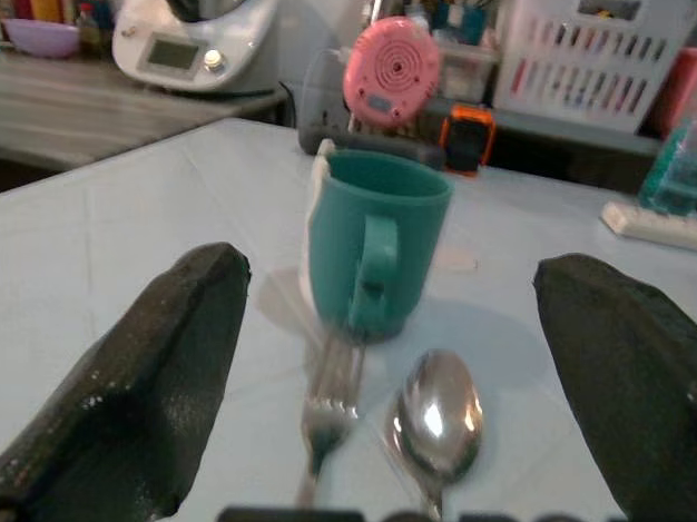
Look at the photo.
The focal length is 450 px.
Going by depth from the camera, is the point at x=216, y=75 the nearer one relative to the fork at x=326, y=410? Nope
